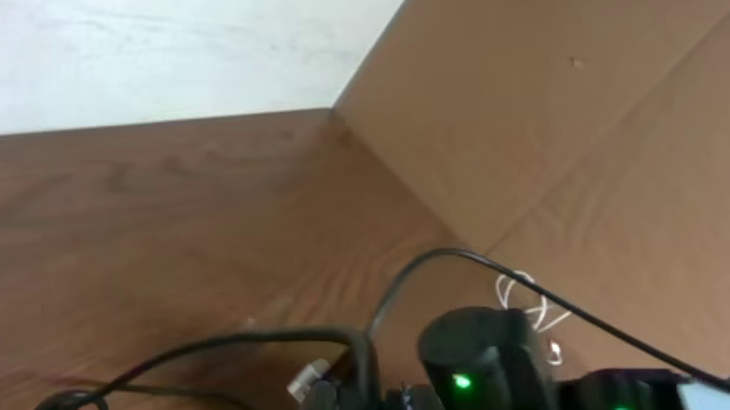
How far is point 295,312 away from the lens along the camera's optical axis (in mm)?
648

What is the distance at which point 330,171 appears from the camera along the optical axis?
3.061 ft

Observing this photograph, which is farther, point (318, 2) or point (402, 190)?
point (402, 190)

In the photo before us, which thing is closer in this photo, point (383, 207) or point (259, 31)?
point (259, 31)

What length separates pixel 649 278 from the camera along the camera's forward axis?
2.930ft

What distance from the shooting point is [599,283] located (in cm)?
93.0

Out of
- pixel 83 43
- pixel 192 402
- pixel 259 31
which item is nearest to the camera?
pixel 192 402

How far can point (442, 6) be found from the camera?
0.960 meters

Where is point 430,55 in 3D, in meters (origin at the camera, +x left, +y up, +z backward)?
(-0.116, 0.262, -0.989)

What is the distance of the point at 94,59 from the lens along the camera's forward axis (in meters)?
0.600

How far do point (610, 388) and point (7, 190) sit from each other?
0.546 meters

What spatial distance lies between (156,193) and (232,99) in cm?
24.1

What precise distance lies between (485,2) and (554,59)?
0.148 m

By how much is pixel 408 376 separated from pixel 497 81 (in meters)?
0.522

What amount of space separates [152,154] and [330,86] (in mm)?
424

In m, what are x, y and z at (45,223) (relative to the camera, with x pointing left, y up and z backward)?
(0.304, -0.017, -0.538)

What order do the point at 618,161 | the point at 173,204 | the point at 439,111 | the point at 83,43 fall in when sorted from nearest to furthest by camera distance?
the point at 83,43 → the point at 173,204 → the point at 618,161 → the point at 439,111

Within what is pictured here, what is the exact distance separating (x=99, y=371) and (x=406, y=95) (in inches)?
28.32

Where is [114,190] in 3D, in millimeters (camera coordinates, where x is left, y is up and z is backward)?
(274, 16, -619)

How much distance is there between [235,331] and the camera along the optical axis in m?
0.575

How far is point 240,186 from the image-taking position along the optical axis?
0.759 meters

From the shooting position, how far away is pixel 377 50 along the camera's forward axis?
103.6 cm

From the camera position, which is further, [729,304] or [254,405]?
[729,304]
